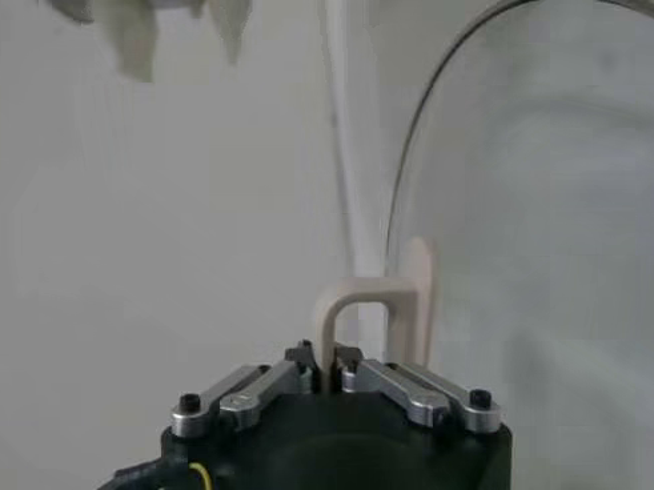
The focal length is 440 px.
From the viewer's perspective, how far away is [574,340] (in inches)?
7.83

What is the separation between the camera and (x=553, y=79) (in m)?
0.187

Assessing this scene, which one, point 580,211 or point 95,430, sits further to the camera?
point 95,430

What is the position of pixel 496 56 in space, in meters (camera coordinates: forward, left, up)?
(0.221, -0.083, 0.093)

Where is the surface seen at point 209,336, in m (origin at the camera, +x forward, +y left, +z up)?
(0.568, 0.155, -0.120)

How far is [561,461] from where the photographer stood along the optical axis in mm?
219

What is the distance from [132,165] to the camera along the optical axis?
1.696ft

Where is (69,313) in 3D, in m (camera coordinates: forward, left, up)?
(0.527, 0.324, -0.086)

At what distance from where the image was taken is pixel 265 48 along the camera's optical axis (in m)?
0.530

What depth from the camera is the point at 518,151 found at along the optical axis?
21.6cm

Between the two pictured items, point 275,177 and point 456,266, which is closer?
point 456,266

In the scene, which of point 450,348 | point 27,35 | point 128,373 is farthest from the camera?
point 128,373

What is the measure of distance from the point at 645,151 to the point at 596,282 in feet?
0.181

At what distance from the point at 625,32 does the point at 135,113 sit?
0.492 metres

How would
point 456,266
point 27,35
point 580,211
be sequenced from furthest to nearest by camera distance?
1. point 27,35
2. point 456,266
3. point 580,211

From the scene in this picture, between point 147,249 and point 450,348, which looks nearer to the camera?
point 450,348

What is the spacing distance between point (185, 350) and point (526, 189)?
47.9cm

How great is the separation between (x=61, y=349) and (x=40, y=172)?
222 millimetres

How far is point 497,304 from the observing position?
25.5 centimetres

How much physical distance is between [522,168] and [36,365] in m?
0.591

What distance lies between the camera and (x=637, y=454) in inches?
6.88

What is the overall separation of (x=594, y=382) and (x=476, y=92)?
154 millimetres

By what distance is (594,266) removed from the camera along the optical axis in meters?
0.182
